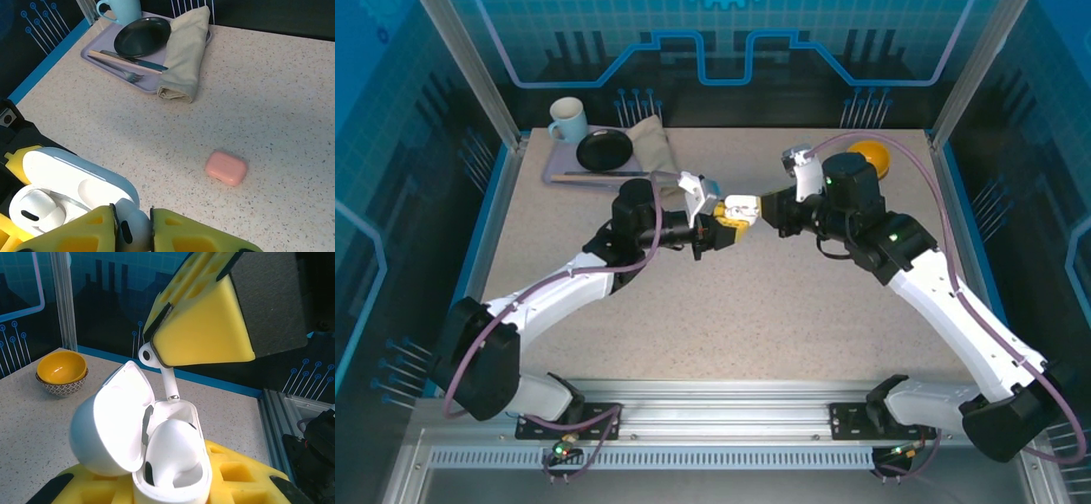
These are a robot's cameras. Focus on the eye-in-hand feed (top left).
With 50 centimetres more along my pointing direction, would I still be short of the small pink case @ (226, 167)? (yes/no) no
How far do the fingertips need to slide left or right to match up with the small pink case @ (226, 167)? right 14.4 centimetres
